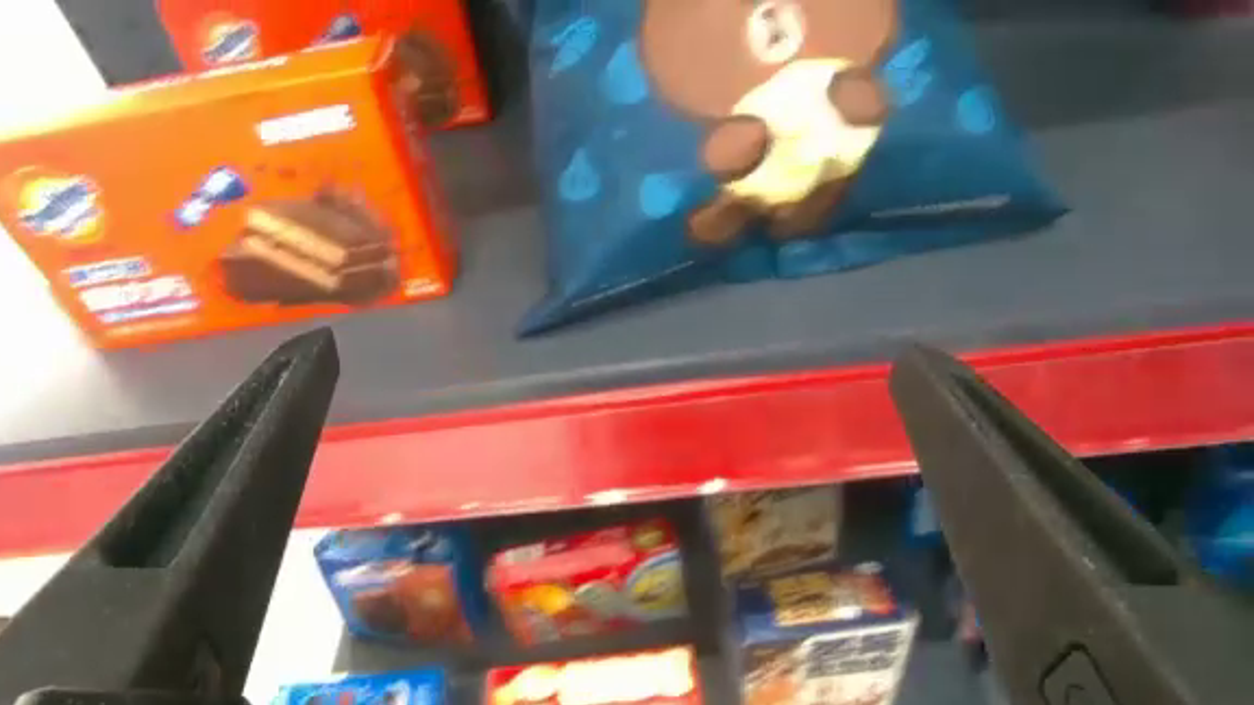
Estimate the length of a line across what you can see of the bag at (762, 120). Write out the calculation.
Real size ~ 15.5 cm
Edges: (538, 167), (981, 76)
Apparent size = sqrt((981 - 538)**2 + (167 - 76)**2) = 452 px
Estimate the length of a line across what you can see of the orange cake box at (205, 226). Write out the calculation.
Real size ~ 11.0 cm
Edges: (175, 76), (226, 330)
Apparent size = sqrt((226 - 175)**2 + (330 - 76)**2) = 259 px
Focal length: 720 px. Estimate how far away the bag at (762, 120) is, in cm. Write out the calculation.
Distance = focal length * real size / apparent size = 720 * 15.5 / 452 = 24.7 cm
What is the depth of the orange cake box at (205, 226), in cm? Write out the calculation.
Distance = focal length * real size / apparent size = 720 * 11.0 / 259 = 30.6 cm
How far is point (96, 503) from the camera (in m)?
0.296
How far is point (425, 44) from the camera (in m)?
0.413
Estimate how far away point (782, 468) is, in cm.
25.8
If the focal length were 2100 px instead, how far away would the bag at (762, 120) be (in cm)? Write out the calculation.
Distance = focal length * real size / apparent size = 2100 * 15.5 / 452 = 72.0 cm
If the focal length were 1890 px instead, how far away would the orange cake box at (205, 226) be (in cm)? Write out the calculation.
Distance = focal length * real size / apparent size = 1890 * 11.0 / 259 = 80.3 cm
